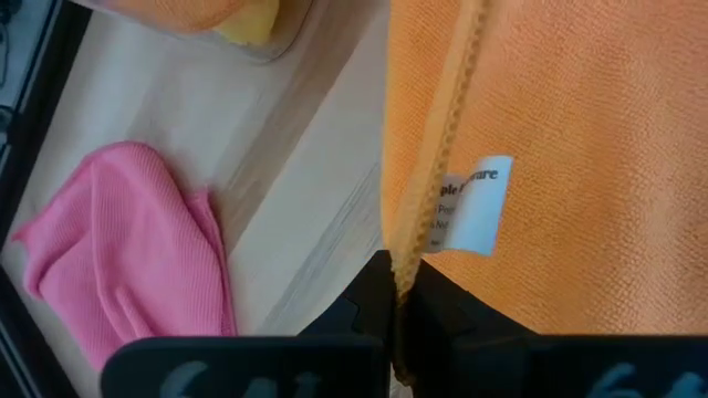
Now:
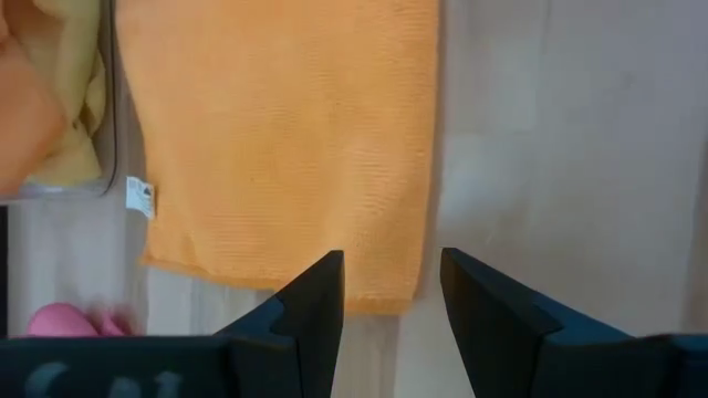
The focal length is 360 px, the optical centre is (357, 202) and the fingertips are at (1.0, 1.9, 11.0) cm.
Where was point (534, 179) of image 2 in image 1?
out of view
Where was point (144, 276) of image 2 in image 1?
[266, 179]
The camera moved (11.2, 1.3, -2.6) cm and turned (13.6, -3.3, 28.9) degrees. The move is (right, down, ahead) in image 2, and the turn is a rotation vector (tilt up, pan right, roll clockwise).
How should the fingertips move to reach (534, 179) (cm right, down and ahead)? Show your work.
Match in image 1: out of view, so can't triangulate
Depth by eye ≈ 11.9 cm
Right of the camera = (x - centre x) · depth / focal length = (534 - 357) · 11.9 / 360 = 5.9 cm
Down from the camera = (y - centre y) · depth / focal length = (179 - 202) · 11.9 / 360 = -0.8 cm
From the fingertips = (right, down, depth) - fingertips = (5.9, -0.8, 11.9) - (1.0, 1.9, 11.0) = (4.9, -2.7, 0.9) cm
Is that point where the fingertips would close? no
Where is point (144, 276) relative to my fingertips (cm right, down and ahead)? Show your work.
Match in image 1: (266, 179)
Lens distortion: small
Without the rotation = (266, 179) rotated by (-13.6, 3.3, -28.9) degrees = (306, 304)
Parallax in x = 306 - 144 = 162 px
Pixels from centre = 306 - 357 = -51 px
Depth = (focal length · move right - pixels from centre · move ahead) / parallax = (360 · 11.2 - (-51) · (-2.6)) / 162 = (4032 - 132.6) / 162 = 3899.4 / 162 = 24.1 cm
Right of the camera = (x - centre x) · depth / focal length = (144 - 357) · 24.1 / 360 = -14.3 cm
Down from the camera = (y - centre y) · depth / focal length = (276 - 202) · 24.1 / 360 = 5.0 cm
From the fingertips = (right, down, depth) - fingertips = (-14.3, 5.0, 24.1) - (1.0, 1.9, 11.0) = (-15.3, 3.1, 13.1) cm
Is that point where the fingertips would close? no
